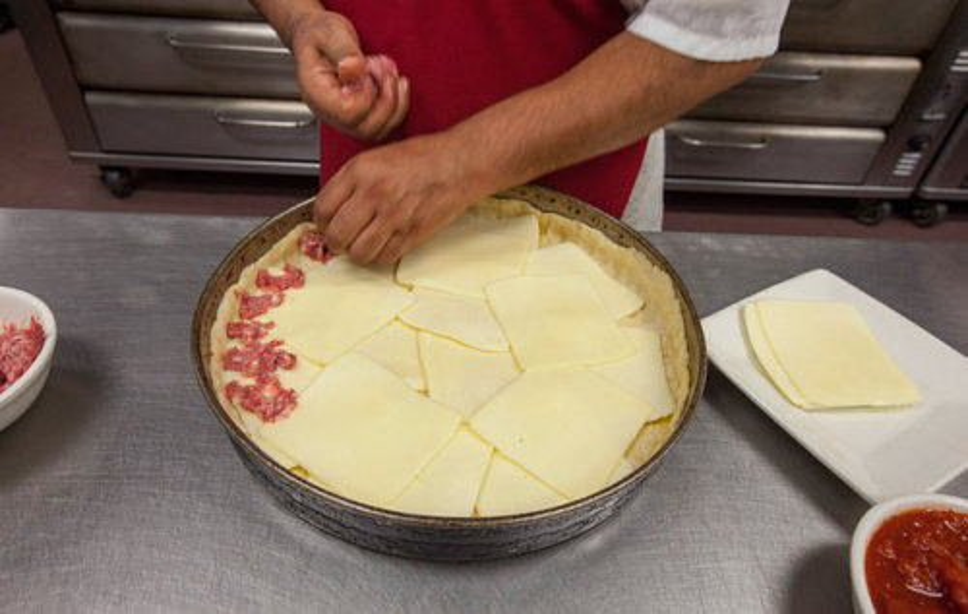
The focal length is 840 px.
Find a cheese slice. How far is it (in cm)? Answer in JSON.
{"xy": [363, 430], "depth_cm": 56.1}
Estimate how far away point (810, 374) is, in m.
0.64
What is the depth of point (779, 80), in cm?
136.1
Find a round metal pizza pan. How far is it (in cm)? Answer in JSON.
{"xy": [436, 527], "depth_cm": 48.4}
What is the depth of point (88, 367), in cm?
65.2
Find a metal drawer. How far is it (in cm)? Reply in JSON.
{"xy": [179, 55], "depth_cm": 134.4}
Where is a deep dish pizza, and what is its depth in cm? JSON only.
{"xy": [455, 365], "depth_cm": 62.3}
